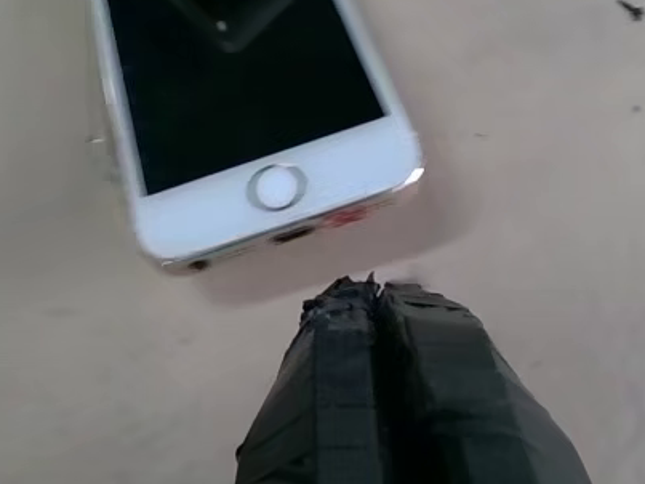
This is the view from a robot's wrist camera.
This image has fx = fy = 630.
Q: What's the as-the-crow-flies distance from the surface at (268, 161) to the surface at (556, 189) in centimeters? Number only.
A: 5.9
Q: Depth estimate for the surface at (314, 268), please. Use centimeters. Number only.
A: 13.0
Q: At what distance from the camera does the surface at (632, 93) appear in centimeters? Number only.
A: 13.9
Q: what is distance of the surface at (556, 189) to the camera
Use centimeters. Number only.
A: 13.0
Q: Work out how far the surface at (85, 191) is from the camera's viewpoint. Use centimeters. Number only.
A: 13.9
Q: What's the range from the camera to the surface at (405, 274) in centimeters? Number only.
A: 12.6
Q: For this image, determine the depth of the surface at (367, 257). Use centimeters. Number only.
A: 12.9
